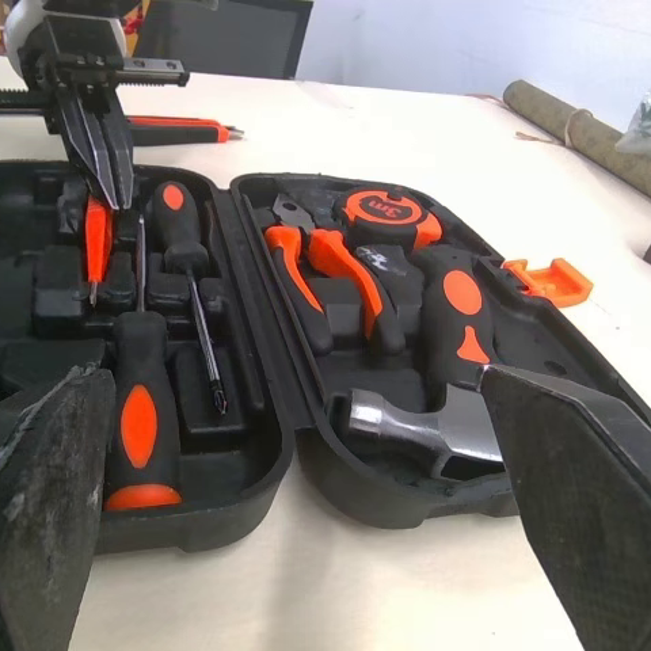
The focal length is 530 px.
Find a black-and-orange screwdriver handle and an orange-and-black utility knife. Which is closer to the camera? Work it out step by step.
Black-and-orange screwdriver handle: at (456, 312), depth ≈ 23.3 cm
Orange-and-black utility knife: at (330, 257), depth ≈ 27.8 cm
Compare the depths: 23.3 < 27.8
Answer: black-and-orange screwdriver handle
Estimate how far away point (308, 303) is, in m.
0.23
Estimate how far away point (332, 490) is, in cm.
17.1
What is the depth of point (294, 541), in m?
0.16
